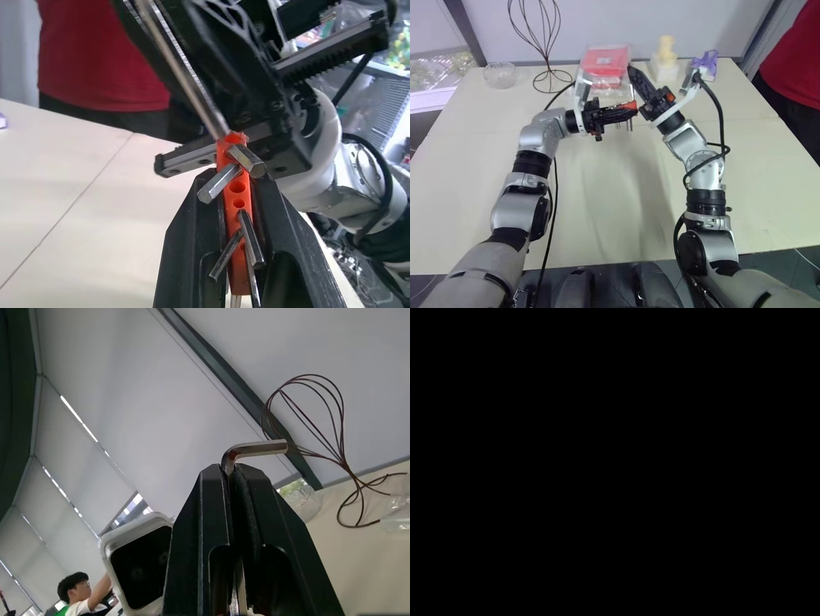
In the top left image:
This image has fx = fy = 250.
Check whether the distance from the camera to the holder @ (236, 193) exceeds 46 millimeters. yes
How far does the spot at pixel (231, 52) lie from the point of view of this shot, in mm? It's about 77 millimeters away.
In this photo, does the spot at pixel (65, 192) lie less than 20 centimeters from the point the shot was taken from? no
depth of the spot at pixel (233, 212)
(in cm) It's roughly 7.0 centimeters from the lens.
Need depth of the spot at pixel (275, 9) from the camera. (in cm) Depth: 12.3 centimeters.
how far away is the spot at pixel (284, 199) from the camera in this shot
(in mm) I'd say 72 millimeters.
